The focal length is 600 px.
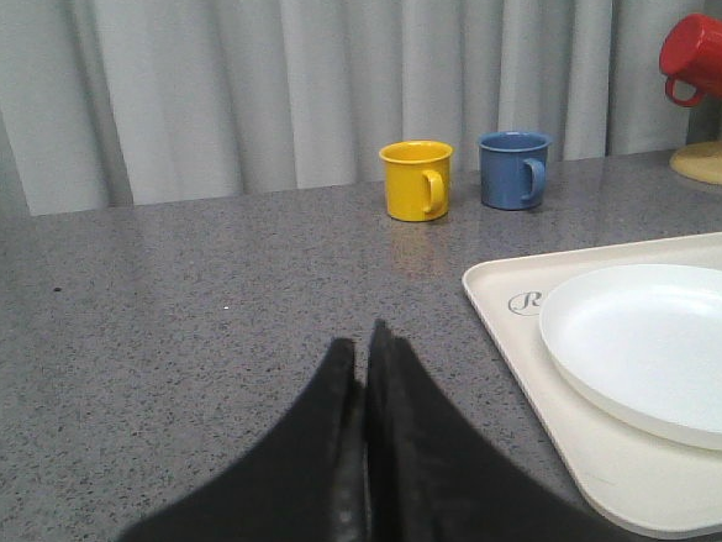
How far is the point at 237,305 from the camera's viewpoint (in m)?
0.497

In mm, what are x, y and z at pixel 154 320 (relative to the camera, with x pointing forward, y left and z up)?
(484, 162, -39)

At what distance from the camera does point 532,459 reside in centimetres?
32.3

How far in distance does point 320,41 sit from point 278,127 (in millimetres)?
114

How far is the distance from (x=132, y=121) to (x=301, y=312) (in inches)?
14.24

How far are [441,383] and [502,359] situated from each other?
4.8cm

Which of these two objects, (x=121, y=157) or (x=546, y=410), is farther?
(x=121, y=157)

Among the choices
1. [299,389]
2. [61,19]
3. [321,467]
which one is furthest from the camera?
[61,19]

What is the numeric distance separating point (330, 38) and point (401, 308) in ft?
1.194

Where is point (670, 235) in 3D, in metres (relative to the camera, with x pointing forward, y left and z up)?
(0.558, -0.287, 0.033)

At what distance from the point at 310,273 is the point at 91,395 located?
20.4 centimetres

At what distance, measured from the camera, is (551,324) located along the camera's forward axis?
0.412 m

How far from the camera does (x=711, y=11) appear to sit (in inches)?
28.91

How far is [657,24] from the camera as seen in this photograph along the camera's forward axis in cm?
71.9

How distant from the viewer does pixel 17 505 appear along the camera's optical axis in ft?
1.062

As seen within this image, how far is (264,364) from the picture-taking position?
419mm

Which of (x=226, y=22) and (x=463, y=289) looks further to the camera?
(x=226, y=22)

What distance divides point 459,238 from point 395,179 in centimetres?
9.3

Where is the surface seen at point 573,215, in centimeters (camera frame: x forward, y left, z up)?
(61.7, -21.8, 5.7)

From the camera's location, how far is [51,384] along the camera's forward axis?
16.45 inches

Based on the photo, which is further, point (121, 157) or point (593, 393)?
point (121, 157)

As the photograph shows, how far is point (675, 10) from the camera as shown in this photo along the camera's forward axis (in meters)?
0.711

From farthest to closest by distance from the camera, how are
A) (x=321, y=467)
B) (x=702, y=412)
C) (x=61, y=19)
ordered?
(x=61, y=19)
(x=702, y=412)
(x=321, y=467)
